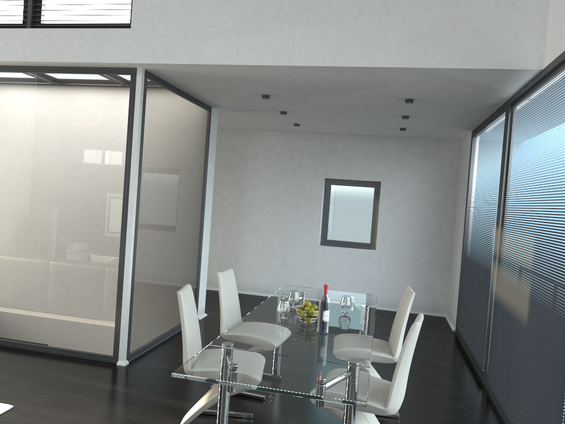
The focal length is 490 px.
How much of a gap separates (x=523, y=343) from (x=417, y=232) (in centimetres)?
412

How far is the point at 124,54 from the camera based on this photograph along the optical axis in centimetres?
427

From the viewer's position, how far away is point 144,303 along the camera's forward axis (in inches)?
189

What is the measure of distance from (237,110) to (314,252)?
2773 millimetres

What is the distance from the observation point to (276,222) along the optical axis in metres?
8.01

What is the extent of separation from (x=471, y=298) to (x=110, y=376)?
3948 millimetres

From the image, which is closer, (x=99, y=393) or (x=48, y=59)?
(x=99, y=393)

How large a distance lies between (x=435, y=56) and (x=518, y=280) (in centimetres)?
183

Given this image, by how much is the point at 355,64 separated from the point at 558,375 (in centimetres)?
255

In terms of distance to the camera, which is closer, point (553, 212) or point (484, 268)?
point (553, 212)

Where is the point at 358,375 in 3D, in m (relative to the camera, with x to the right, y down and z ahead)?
(0.40, 0.85, 2.53)

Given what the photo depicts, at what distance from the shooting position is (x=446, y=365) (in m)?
5.14

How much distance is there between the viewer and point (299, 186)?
7918 mm

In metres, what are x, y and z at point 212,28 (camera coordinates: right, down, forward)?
(-0.59, -1.54, 4.10)

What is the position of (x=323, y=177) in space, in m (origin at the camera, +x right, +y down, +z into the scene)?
(0.65, -0.55, 7.84)

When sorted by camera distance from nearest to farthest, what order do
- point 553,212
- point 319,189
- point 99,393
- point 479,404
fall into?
point 553,212, point 99,393, point 479,404, point 319,189

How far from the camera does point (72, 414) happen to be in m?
3.45

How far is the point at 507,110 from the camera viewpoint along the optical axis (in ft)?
15.1

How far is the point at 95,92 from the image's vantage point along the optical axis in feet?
14.8

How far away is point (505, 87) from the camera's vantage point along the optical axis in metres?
4.16

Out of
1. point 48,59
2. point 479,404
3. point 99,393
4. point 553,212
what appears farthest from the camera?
point 48,59

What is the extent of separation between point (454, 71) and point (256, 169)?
183 inches
